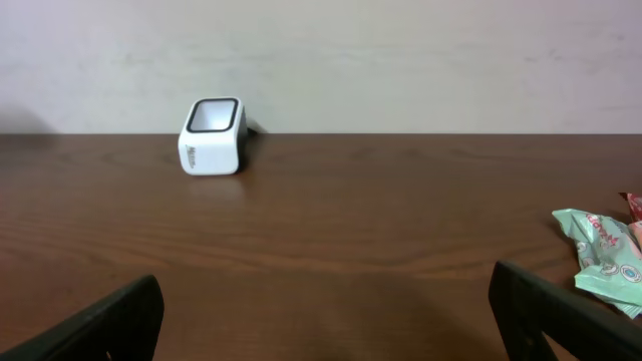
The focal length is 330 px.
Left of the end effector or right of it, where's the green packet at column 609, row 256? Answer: Right, judging by the image.
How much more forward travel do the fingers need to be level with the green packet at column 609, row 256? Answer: Close to 16.0 centimeters.
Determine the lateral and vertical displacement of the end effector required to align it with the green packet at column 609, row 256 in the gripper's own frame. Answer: It's 25.5 centimeters to the right and 10.8 centimeters down.
